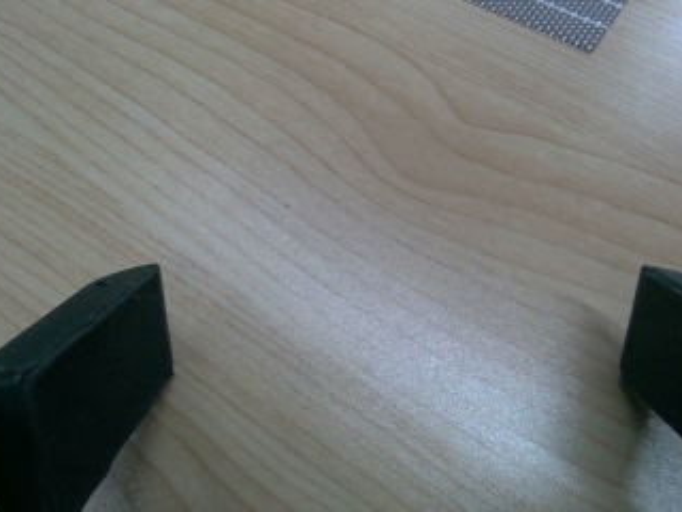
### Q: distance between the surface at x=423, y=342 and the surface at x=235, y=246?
The vector from the surface at x=423, y=342 to the surface at x=235, y=246 has a length of 4.8 centimeters.

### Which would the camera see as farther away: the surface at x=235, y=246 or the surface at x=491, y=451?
In this photo, of the surface at x=235, y=246 and the surface at x=491, y=451, the more distant one is the surface at x=235, y=246.

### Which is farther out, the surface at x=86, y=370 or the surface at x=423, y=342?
For the surface at x=86, y=370 versus the surface at x=423, y=342, the deeper object is the surface at x=423, y=342.

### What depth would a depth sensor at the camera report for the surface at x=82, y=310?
Measured from the camera, the surface at x=82, y=310 is 6.7 centimeters away.

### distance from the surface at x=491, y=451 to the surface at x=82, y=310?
The 3D distance between the surface at x=491, y=451 and the surface at x=82, y=310 comes to 7.6 centimeters.

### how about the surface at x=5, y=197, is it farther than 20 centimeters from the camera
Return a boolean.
False

